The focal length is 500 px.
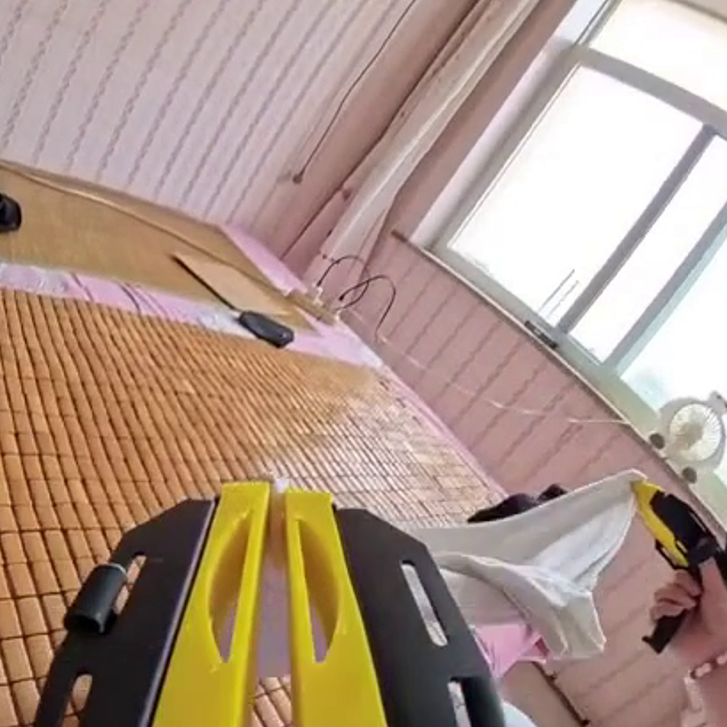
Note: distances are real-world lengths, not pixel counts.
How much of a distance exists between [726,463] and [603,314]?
0.767 metres

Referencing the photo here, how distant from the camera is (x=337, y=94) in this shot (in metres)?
2.166

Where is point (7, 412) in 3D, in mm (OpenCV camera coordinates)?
(-442, 41, 524)

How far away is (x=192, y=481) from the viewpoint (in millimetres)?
639

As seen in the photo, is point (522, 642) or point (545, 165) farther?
point (545, 165)

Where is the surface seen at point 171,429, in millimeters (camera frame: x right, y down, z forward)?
(-287, 93, 707)

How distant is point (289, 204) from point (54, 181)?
3.780ft

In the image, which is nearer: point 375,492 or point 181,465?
point 181,465

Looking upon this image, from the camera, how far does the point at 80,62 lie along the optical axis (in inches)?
56.78

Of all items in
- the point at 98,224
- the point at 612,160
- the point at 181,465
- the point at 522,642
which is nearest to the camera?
the point at 181,465

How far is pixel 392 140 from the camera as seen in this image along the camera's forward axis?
2303mm

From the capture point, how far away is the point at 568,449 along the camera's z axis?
1.835m

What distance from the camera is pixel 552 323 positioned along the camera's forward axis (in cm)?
214.4

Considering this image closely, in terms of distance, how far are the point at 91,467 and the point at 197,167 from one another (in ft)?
5.778

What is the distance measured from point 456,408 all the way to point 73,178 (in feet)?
5.760

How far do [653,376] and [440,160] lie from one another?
4.382 feet

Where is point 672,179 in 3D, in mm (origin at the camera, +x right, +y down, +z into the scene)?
(1316, -832, 1913)

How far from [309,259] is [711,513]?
1.998m

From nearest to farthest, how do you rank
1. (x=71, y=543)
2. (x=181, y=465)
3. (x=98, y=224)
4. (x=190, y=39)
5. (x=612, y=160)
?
(x=71, y=543) < (x=181, y=465) < (x=98, y=224) < (x=190, y=39) < (x=612, y=160)

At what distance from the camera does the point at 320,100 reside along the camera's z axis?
2.130m

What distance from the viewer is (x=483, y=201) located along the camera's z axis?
2.393 m

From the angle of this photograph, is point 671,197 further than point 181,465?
Yes

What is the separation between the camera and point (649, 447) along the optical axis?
165.9cm
